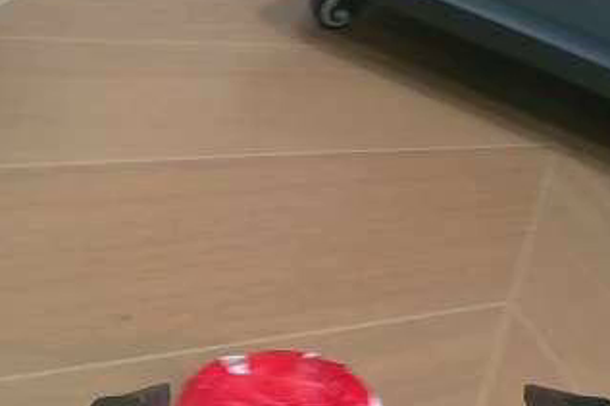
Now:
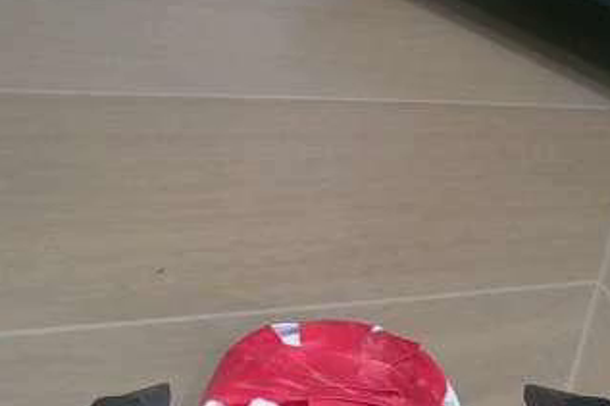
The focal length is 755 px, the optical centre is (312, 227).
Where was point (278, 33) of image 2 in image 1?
[222, 97]
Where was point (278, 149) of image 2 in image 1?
[224, 203]
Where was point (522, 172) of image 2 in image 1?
[443, 209]
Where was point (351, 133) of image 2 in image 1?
[289, 185]
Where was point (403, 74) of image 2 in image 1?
[336, 127]
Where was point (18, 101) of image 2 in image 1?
out of view
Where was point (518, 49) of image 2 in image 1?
[441, 96]
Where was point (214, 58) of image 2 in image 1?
[165, 124]
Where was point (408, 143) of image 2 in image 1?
[341, 190]
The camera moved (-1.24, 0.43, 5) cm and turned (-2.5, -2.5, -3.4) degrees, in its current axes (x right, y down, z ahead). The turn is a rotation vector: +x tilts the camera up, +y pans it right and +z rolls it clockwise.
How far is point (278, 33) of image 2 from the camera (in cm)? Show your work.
In image 1: (222, 97)
Lens distortion: small
Corrected for the turn = (222, 97) rotated by (2.5, 2.5, 3.4) degrees = (263, 59)
Parallax in y = 59 − 33 = 26 px
Pixels from centre = 59 − 227 = -168 px
Depth = (focal length × move down − pixels from centre × move ahead) ÷ parallax = (755 × 0.43 − (-168) × 5) ÷ 26 = (324.65 − (-840)) ÷ 26 = 1164.65 ÷ 26 = 44.8 cm
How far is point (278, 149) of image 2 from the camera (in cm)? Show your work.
In image 1: (224, 203)
Lens distortion: small
Corrected for the turn = (224, 203) rotated by (2.5, 2.5, 3.4) degrees = (260, 166)
Parallax in x = 260 − 278 = -18 px
Pixels from centre = 260 − 312 = -52 px
Depth = (focal length × move right − pixels from centre × move ahead) ÷ parallax = (755 × (-1.24) − (-52) × 5) ÷ (-18) = (-936.2 − (-260)) ÷ (-18) = -676.2 ÷ (-18) = 37.6 cm
